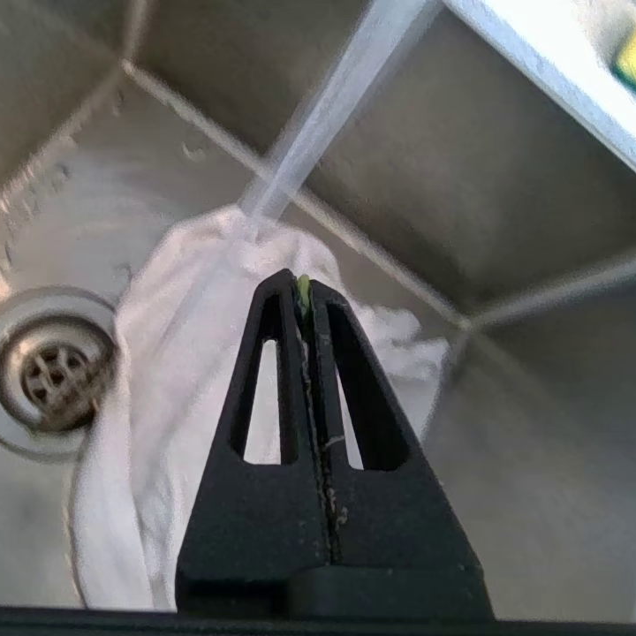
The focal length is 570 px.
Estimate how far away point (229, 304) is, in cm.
46.8
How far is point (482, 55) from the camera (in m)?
0.35
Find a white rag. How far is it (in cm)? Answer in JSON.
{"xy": [160, 409], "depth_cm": 42.9}
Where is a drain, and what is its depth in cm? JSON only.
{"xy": [42, 347], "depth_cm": 42.4}
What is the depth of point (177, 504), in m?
0.41
